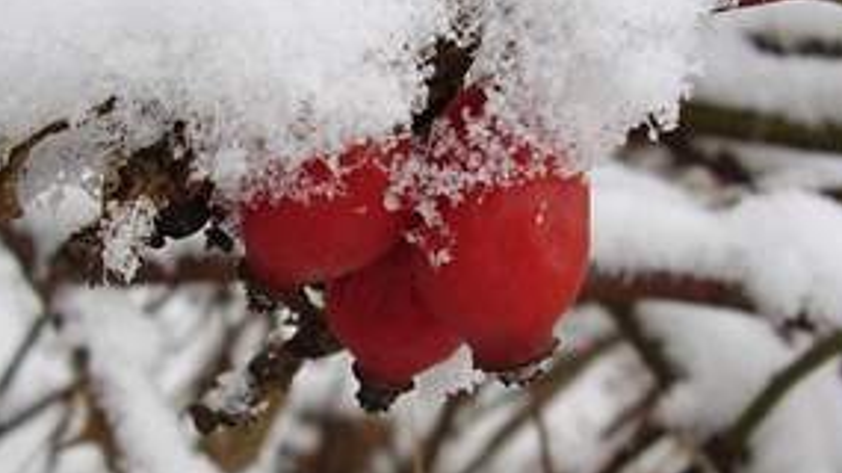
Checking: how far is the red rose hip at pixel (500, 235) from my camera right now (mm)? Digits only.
122
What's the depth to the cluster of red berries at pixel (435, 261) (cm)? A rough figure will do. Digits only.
12
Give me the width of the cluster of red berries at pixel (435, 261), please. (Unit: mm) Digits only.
23
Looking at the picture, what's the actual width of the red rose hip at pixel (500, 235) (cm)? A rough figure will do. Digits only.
1
